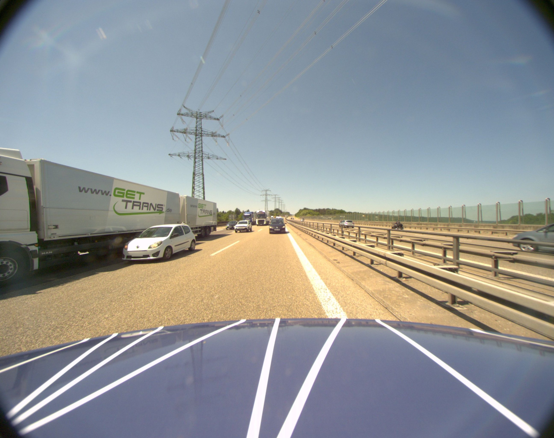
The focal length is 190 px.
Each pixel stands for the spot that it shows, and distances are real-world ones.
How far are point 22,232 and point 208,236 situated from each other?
1403cm

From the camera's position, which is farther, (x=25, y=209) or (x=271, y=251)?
(x=271, y=251)

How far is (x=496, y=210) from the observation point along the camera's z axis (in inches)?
852

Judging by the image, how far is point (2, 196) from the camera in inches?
202

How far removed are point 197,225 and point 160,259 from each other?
9.72 metres

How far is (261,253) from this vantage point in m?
9.45

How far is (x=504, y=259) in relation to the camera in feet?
14.8

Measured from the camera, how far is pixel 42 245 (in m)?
5.93

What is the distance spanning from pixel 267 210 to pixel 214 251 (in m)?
40.2

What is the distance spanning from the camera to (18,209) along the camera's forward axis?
5471mm

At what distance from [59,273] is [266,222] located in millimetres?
41519

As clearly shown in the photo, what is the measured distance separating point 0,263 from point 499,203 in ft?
118

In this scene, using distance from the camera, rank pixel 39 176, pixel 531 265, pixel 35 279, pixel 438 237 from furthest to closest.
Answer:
pixel 438 237 → pixel 35 279 → pixel 39 176 → pixel 531 265

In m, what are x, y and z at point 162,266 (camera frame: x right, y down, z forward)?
(-4.45, 1.74, 7.46)

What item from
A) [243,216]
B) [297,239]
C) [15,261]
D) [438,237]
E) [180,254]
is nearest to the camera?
[15,261]

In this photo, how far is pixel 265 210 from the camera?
49045 mm

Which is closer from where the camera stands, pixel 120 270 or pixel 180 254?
pixel 120 270

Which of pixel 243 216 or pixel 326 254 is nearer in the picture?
pixel 326 254

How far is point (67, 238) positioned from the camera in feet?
21.7

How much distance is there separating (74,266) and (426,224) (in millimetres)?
40815

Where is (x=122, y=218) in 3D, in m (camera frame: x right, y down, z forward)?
(-7.23, -0.14, 9.04)

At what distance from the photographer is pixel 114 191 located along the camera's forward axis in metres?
8.66

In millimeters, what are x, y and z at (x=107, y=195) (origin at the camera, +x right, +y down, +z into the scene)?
(-7180, -1076, 8186)
